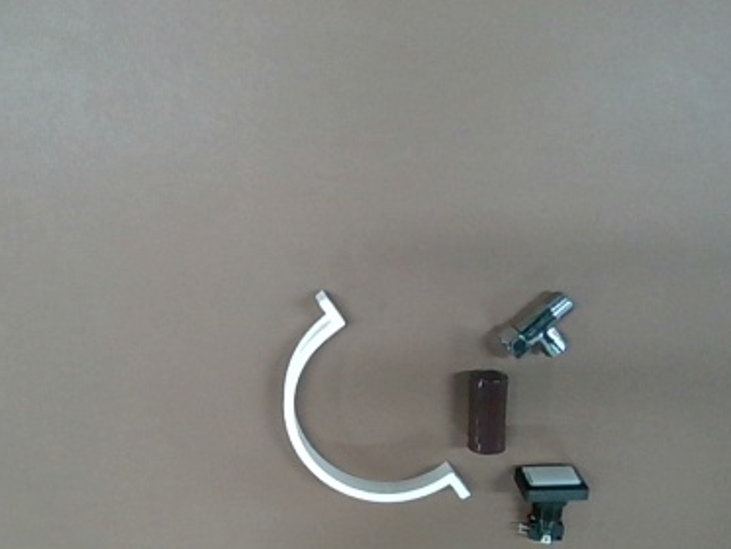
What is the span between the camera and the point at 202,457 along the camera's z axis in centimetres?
59.9

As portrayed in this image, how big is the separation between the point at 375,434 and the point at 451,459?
0.067 meters

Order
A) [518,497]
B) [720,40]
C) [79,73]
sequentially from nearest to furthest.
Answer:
[79,73] < [720,40] < [518,497]

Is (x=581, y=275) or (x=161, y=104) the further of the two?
(x=581, y=275)

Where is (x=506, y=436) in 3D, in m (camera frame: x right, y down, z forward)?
(0.113, 0.132, 0.622)

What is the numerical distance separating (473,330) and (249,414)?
189 millimetres

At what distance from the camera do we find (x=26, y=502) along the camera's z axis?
1.934 ft

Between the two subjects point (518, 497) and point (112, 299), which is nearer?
point (112, 299)

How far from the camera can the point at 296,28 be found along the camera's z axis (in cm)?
55.4

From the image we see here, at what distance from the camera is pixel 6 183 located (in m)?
0.549

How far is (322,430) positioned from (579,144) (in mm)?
294

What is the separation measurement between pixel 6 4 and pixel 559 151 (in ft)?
1.364

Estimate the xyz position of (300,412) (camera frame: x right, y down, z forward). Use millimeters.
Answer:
(-52, 111, 601)

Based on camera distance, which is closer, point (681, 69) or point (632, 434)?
point (681, 69)

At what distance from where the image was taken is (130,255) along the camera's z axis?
567 millimetres

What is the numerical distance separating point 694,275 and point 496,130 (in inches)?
7.68

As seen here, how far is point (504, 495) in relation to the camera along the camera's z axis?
0.630 m

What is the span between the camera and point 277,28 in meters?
0.553

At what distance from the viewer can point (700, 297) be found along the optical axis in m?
0.619

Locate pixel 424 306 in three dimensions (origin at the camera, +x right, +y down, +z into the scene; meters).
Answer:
(0.045, 0.026, 0.597)

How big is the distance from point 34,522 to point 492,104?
49.2 cm

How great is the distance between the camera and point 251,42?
55.2cm

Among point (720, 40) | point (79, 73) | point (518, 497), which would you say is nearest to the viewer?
point (79, 73)
